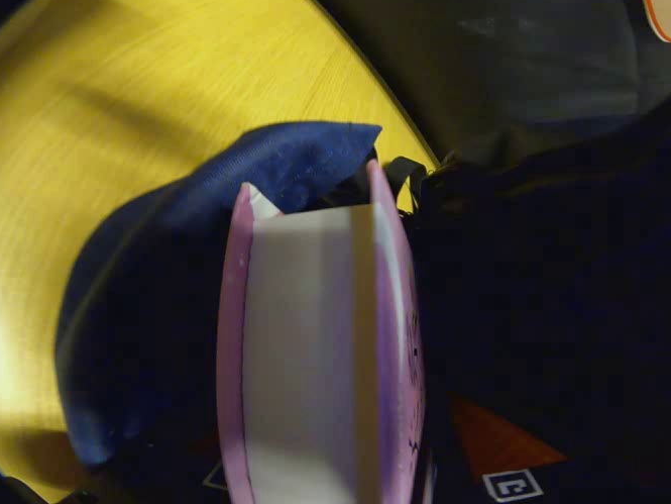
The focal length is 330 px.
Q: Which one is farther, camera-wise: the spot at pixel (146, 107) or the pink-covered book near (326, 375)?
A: spot at pixel (146, 107)
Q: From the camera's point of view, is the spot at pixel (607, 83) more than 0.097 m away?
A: yes
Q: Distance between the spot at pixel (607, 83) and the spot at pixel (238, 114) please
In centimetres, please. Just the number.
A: 38.4
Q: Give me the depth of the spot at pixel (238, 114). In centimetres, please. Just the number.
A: 16.4
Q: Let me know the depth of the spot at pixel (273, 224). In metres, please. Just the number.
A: 0.063
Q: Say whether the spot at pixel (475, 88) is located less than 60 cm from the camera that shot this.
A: yes
